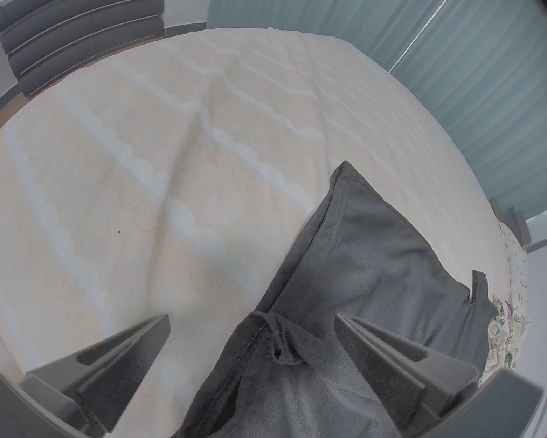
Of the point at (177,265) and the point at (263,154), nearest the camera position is the point at (177,265).
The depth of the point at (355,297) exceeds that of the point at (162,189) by 22 mm.
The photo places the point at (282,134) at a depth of 178 mm.
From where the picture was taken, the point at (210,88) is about 171 mm away.
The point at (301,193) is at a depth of 153 mm.
